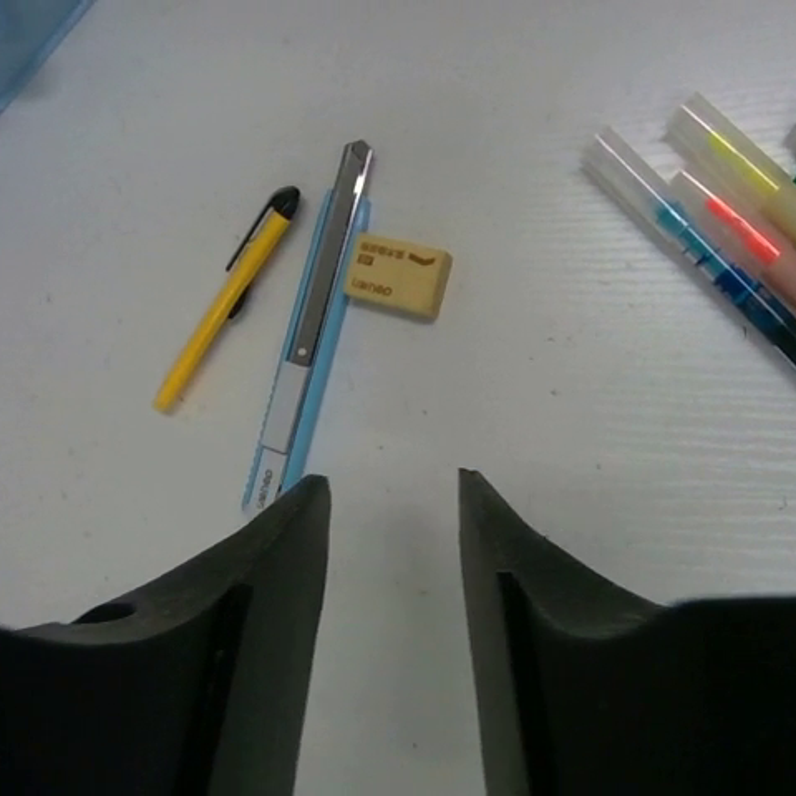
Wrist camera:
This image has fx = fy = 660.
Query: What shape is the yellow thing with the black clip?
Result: It is long, thin and straight, like a stick.
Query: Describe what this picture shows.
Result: A white surface holds a yellow pen-like item with a black clip, a blue utility knife, a beige eraser and some capped pens or markers, with dark gripper fingers at the bottom and part of something blue in the top left corner.
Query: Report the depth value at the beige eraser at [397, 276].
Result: Around 22 centimeters
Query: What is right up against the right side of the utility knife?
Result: A beige eraser is right up against the knife's right side.
